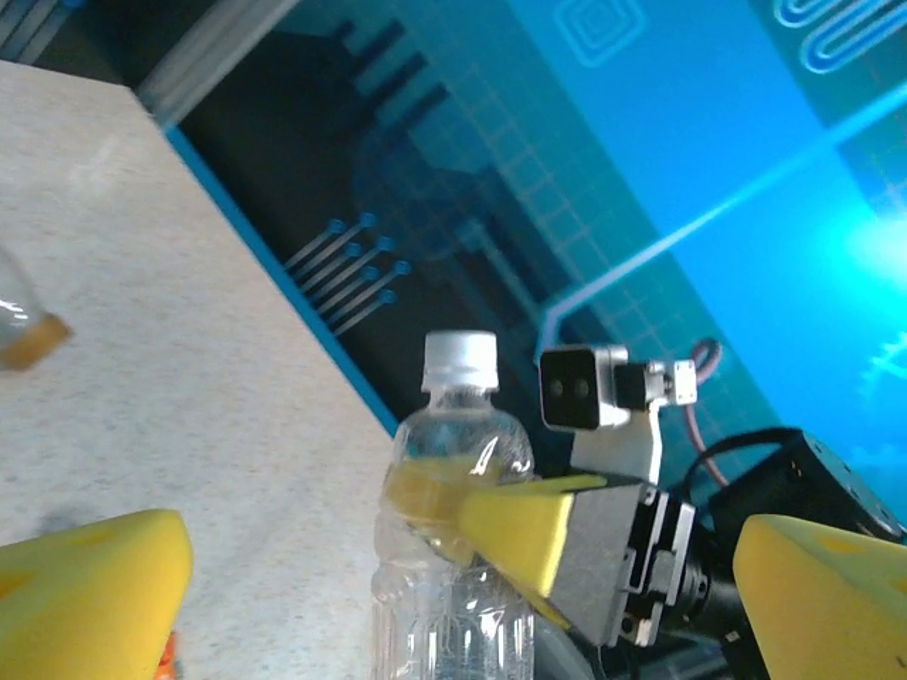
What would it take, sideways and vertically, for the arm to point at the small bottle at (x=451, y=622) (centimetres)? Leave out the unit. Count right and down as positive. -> -0.3, 11.1
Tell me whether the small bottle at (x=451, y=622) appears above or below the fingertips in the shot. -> below
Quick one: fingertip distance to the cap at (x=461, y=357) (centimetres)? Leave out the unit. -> 13.7
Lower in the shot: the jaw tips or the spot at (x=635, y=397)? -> the jaw tips
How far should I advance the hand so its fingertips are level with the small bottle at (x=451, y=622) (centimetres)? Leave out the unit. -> 6.4
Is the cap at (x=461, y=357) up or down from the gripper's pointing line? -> down
